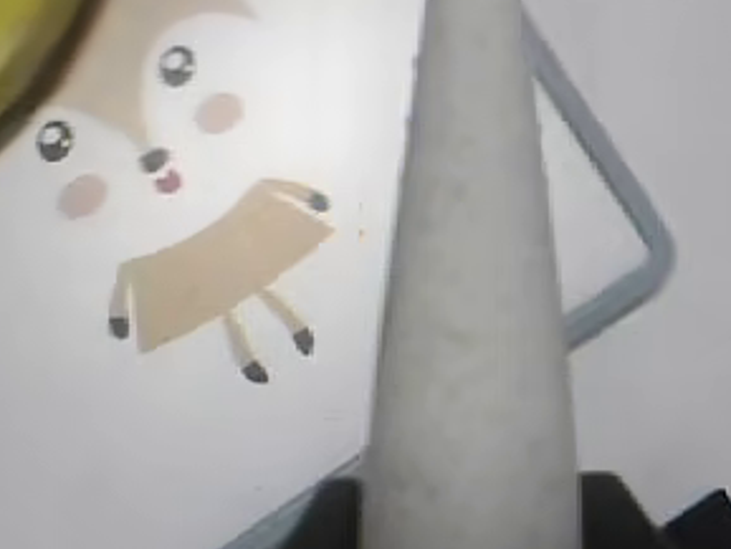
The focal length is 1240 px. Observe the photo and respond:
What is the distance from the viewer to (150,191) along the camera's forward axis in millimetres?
349

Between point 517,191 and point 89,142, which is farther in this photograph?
point 89,142

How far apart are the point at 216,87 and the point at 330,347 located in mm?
79

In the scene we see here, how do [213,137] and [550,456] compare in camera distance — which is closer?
[550,456]

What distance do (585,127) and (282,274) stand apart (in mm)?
94

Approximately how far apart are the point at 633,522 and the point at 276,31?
0.875ft

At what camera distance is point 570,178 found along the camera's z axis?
343mm

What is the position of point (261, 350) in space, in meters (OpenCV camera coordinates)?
(-0.028, 0.021, 0.344)

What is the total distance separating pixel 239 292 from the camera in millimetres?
346

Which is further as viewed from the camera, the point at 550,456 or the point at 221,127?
the point at 221,127

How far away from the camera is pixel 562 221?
34.2 cm

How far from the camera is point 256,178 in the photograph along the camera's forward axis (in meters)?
0.348

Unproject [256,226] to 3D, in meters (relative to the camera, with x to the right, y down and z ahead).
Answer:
(-0.030, -0.013, 0.347)

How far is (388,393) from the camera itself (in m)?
0.108

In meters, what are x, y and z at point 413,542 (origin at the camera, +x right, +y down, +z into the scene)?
(0.004, 0.021, 0.096)

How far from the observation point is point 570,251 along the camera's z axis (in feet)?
1.120

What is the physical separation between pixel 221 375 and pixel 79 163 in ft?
0.229

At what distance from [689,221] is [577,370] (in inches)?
2.07

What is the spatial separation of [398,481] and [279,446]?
0.804 ft

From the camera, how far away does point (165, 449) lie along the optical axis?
344 mm

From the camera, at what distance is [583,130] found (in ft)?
1.132
